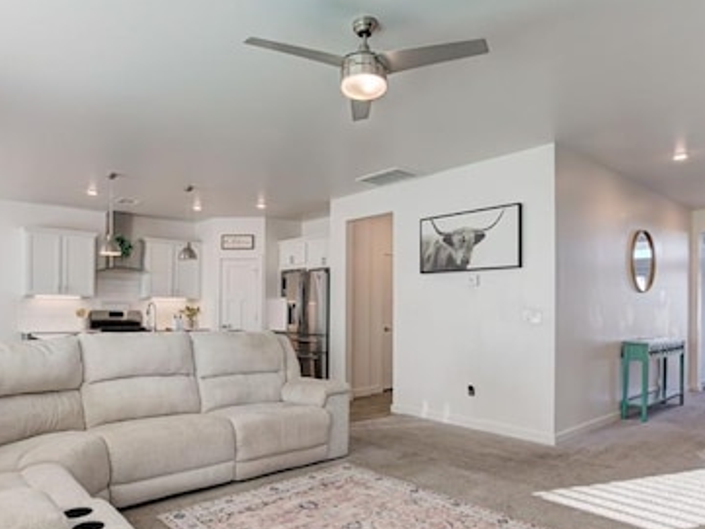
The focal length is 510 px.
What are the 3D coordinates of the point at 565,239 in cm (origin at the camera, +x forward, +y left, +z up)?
(462, -187, 20)

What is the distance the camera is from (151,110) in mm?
3763

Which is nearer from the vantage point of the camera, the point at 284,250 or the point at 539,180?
the point at 539,180

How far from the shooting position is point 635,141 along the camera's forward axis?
14.7 ft

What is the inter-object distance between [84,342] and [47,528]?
7.06 feet

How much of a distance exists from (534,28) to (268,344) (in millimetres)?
2831

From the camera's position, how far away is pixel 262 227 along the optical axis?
7.73 metres

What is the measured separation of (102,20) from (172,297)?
5.45 meters

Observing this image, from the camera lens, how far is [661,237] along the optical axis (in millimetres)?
6355

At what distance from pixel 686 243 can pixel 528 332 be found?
3.95m

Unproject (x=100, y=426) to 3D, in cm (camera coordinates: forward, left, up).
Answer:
(305, 156, -101)

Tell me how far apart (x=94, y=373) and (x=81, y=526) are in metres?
1.85

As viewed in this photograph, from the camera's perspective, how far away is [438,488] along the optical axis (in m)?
3.18

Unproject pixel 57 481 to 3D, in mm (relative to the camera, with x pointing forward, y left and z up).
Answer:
(2054, 1249, -921)

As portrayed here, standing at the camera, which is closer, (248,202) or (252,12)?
(252,12)

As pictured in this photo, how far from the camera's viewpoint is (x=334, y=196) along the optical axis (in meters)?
6.42

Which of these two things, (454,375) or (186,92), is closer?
(186,92)

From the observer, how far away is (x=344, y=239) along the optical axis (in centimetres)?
646

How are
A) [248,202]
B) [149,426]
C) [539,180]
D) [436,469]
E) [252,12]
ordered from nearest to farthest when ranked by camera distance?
[252,12]
[149,426]
[436,469]
[539,180]
[248,202]

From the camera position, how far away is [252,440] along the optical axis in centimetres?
328

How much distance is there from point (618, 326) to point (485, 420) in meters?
1.80

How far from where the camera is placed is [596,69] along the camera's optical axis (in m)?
3.18

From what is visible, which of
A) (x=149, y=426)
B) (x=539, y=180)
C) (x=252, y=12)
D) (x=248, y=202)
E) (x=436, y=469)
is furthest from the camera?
(x=248, y=202)
